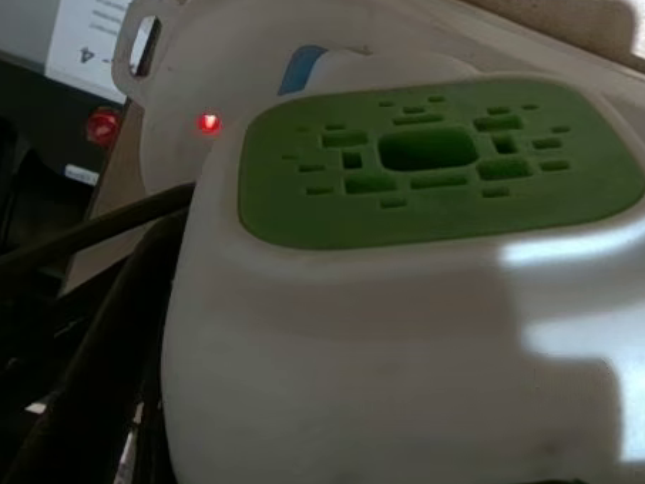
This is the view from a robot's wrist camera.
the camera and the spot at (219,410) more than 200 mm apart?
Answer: nope
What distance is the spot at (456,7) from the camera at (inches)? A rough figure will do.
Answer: 6 in
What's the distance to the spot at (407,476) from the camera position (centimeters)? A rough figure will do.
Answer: 7 cm
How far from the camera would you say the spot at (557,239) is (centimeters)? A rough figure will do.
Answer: 8 cm
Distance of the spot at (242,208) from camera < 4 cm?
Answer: nope
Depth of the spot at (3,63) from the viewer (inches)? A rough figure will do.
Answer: 30 in
